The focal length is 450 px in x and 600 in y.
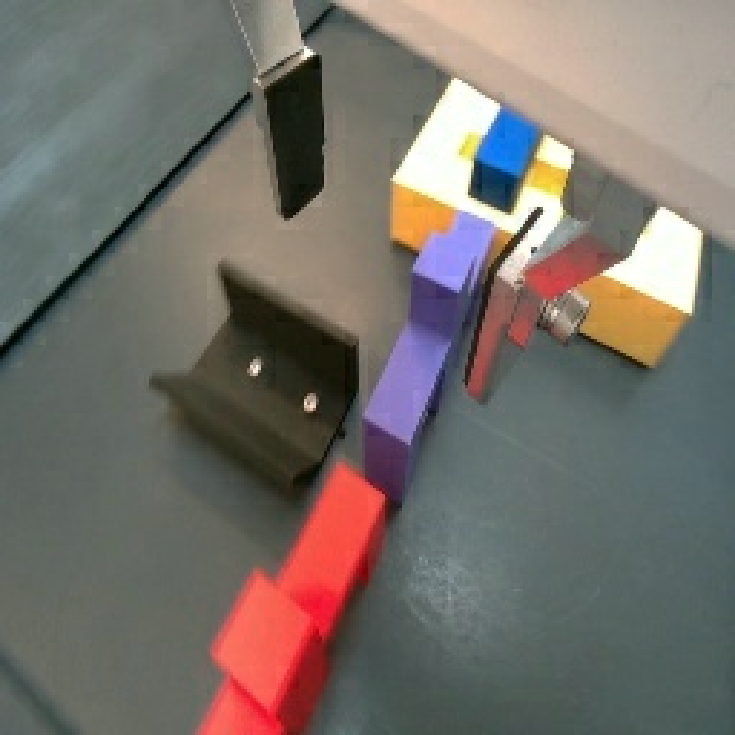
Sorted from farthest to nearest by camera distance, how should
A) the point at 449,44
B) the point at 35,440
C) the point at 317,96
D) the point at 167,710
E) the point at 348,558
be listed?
the point at 35,440, the point at 167,710, the point at 348,558, the point at 317,96, the point at 449,44

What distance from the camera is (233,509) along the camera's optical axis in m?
0.306

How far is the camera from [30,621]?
0.275 meters

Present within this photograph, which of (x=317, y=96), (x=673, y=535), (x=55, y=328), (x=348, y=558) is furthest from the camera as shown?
(x=55, y=328)

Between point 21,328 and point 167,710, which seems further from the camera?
point 21,328

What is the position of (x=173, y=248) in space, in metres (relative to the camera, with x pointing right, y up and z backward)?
(-0.174, 0.083, -0.417)

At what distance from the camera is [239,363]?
0.351m

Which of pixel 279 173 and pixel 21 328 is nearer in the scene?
pixel 279 173

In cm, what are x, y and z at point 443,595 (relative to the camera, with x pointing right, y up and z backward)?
(5.3, -10.8, -28.0)

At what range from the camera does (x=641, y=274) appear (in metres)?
0.324

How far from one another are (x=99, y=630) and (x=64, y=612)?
25mm

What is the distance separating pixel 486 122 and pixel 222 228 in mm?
258

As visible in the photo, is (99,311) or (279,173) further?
(99,311)

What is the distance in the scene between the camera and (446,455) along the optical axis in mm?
323

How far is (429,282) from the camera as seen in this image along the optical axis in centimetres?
26.3

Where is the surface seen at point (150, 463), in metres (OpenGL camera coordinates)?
(-0.150, -0.052, -0.321)

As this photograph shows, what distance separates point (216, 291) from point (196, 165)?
142 mm

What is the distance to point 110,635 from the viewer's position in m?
0.271

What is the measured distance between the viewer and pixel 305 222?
431 mm

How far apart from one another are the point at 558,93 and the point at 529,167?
1.106 ft

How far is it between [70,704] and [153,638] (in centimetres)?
4.9

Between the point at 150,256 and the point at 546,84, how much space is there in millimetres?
415

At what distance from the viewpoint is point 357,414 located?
33.8 cm
